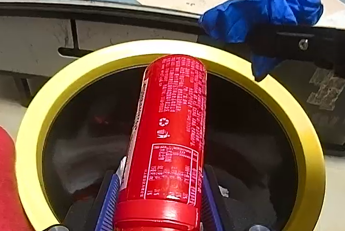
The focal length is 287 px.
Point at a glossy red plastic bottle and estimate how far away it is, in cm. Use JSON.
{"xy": [169, 151], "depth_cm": 10.4}
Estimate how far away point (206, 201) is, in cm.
9.9
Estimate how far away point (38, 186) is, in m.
0.20
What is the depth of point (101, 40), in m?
0.66
